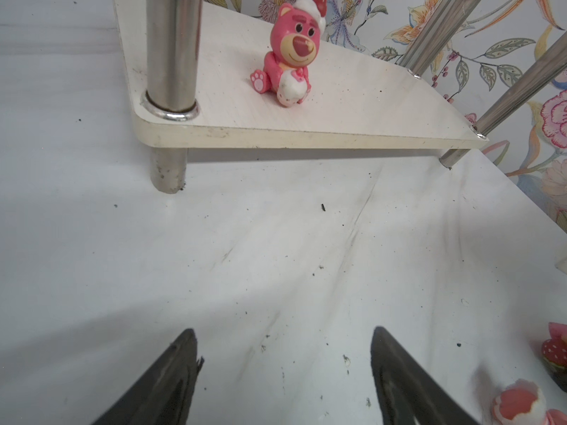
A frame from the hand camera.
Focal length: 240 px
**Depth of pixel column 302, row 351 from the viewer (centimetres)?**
15.5

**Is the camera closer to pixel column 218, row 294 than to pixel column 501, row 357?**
yes

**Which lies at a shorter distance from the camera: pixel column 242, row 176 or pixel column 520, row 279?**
pixel column 242, row 176

